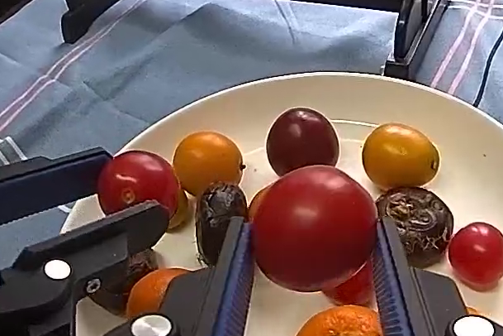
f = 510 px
how far apart the yellow tomato @ (400, 155) and the red cherry tomato @ (477, 248)
Measure in m. Tell me briefly.
Approximately 0.065 m.
camera to the red cherry tomato @ (477, 248) distance pls
Measure in m. Tell me briefly.
0.218 m from the camera.
open gripper how much for the yellow tomato @ (400, 155)? Measure in m. Answer in a sentence.
It's about 0.040 m across.
Please report the distance between the lens and the yellow tomato @ (400, 155). Measure in m. Tell me briefly.
0.260 m, roughly.
